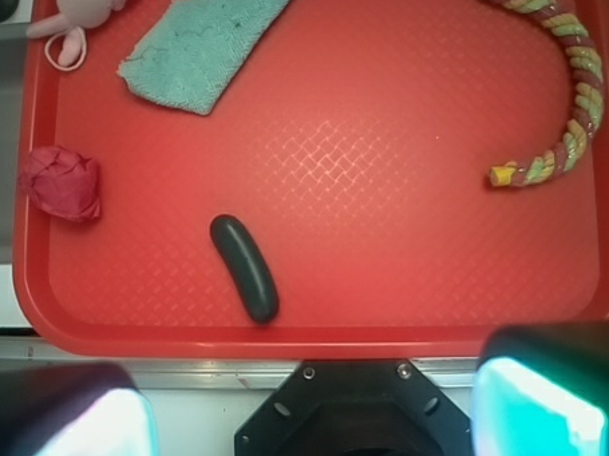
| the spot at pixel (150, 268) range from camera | 29 centimetres |
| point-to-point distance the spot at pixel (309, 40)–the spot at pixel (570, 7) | 20 centimetres |
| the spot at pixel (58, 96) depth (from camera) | 31 centimetres |
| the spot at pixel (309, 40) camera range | 31 centimetres |
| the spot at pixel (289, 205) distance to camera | 30 centimetres |
